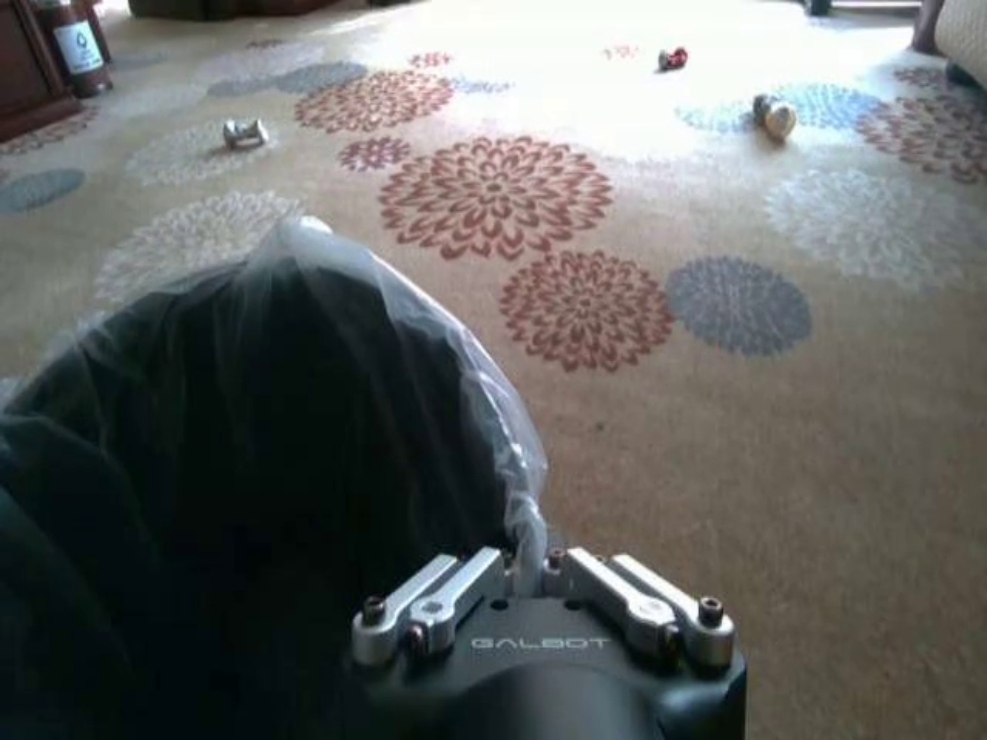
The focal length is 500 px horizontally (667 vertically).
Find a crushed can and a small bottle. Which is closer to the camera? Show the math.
Crushed can: at (244, 134), depth ~ 151.9 cm
Small bottle: at (771, 114), depth ~ 135.1 cm
Compare the depths: 135.1 < 151.9
Answer: small bottle
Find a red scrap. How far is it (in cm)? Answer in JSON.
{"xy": [671, 59], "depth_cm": 183.4}
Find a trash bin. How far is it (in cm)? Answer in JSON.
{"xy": [232, 507], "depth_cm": 22.4}
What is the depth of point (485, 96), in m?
1.726
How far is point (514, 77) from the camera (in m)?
1.857
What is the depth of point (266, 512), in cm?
22.7
